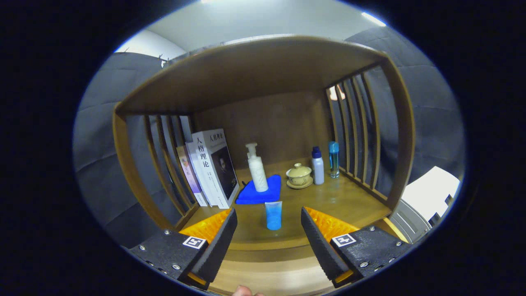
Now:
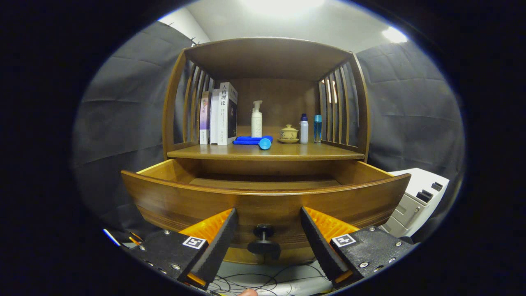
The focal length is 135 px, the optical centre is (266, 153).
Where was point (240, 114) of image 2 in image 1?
[235, 155]
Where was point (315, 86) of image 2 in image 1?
[322, 96]
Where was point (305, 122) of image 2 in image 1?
[319, 160]
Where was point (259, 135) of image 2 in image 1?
[264, 186]
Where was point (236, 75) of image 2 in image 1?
[213, 103]
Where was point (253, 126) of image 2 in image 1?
[254, 176]
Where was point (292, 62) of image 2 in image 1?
[286, 75]
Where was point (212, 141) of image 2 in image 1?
[212, 204]
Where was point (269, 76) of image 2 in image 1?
[257, 95]
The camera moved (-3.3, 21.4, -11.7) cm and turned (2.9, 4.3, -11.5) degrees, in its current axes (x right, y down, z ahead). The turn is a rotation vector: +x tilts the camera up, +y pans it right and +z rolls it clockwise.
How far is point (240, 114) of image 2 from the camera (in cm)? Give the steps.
In image 1: (235, 155)
Lens distortion: too large to triangulate
Depth ≈ 60.8 cm
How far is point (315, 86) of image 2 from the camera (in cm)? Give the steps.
In image 1: (322, 96)
Lens distortion: too large to triangulate
Depth ≈ 58.3 cm
